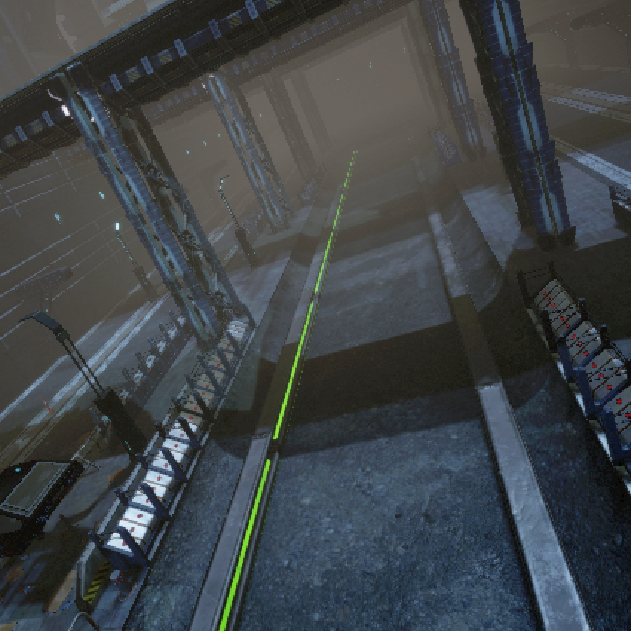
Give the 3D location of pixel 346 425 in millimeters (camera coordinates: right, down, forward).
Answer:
(895, 3230, 14800)

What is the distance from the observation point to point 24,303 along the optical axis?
26763 millimetres

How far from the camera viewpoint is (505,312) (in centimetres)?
1579

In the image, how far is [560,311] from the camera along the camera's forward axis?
1175 cm

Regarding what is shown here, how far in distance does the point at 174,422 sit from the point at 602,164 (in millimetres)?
20940

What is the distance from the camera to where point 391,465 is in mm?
12811

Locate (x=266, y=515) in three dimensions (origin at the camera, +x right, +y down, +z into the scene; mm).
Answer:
(-1328, 5173, 12979)

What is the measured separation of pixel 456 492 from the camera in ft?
37.4

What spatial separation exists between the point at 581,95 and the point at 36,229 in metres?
38.1

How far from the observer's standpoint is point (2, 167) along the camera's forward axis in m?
18.0

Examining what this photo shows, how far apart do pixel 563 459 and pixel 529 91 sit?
1048 cm

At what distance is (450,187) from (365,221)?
582cm

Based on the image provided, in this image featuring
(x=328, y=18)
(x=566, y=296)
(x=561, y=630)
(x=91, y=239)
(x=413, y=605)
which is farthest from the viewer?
(x=91, y=239)

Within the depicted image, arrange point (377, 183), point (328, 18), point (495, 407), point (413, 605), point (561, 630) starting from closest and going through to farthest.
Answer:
1. point (561, 630)
2. point (413, 605)
3. point (495, 407)
4. point (328, 18)
5. point (377, 183)

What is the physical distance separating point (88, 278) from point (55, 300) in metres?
3.56

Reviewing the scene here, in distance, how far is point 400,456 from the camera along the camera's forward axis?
12.9 metres

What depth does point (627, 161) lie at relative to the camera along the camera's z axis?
67.4ft

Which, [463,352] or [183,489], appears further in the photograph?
[463,352]

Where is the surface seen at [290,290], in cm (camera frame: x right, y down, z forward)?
(-138, -143, 2485)

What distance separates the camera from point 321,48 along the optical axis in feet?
131

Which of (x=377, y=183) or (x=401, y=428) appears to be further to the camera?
(x=377, y=183)

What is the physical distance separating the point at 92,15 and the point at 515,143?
71.4 metres

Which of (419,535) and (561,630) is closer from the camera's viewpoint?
(561,630)
